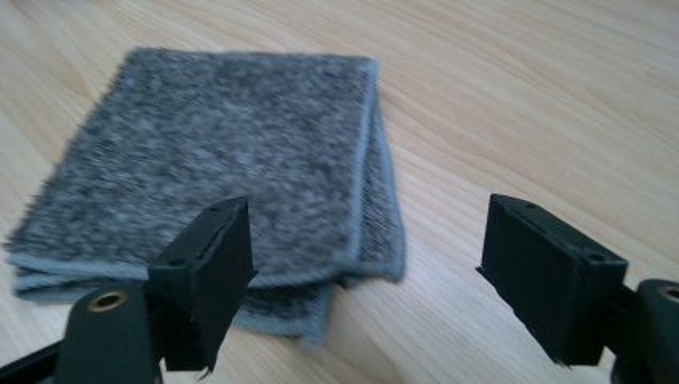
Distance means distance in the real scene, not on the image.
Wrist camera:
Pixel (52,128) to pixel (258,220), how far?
14.1 cm
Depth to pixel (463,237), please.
17.2 cm
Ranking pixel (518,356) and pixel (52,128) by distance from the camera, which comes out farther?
Pixel (52,128)
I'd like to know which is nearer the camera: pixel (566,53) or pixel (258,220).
Pixel (258,220)
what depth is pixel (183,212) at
15.2 cm
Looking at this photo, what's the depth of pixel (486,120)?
22.0 cm
